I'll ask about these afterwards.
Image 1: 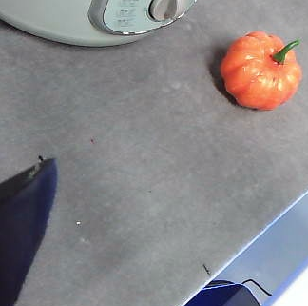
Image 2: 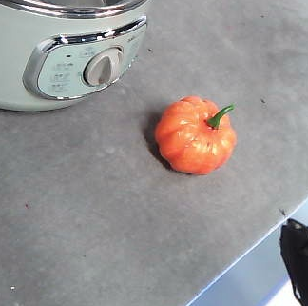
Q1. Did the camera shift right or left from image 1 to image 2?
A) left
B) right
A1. B)

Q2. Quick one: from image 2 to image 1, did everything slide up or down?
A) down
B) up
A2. B)

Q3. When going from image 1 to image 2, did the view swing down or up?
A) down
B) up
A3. B)

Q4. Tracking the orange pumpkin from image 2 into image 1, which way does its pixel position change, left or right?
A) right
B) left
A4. A)

